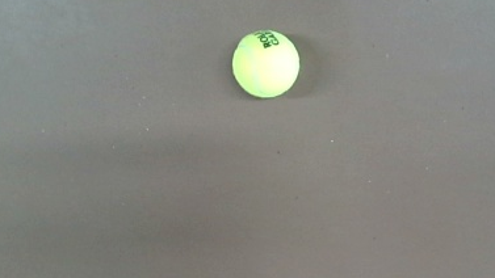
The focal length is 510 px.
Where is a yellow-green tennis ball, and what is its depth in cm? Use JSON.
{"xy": [265, 59], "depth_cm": 49.5}
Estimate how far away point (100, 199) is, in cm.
61.8
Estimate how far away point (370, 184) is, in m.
0.583
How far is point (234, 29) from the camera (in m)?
0.550
